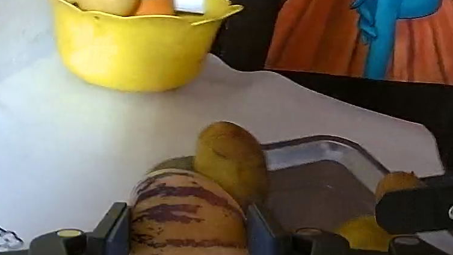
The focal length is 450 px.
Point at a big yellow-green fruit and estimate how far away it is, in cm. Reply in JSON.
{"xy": [230, 157], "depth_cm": 30.5}
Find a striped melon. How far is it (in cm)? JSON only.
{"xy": [189, 252], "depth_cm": 14.6}
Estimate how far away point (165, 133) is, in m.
0.409
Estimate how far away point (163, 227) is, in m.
0.149
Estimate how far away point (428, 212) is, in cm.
15.3
